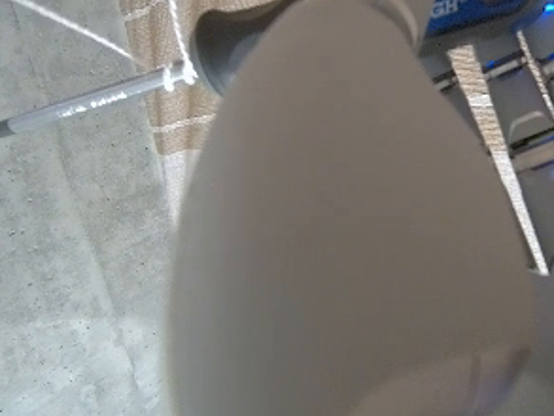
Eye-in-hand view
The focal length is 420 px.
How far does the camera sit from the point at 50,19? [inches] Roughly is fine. 36
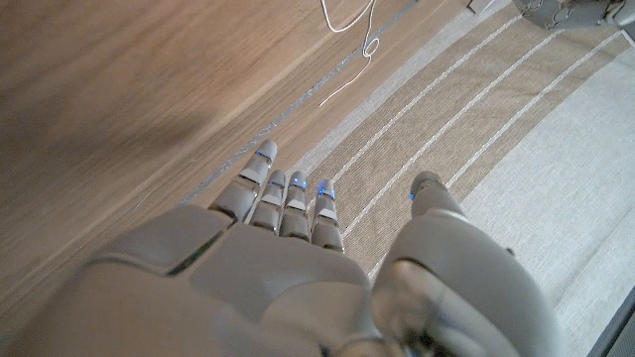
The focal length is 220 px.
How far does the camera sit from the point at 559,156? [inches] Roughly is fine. 23
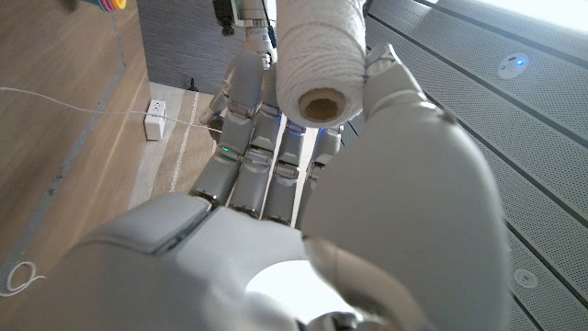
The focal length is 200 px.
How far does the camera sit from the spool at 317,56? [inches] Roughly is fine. 4
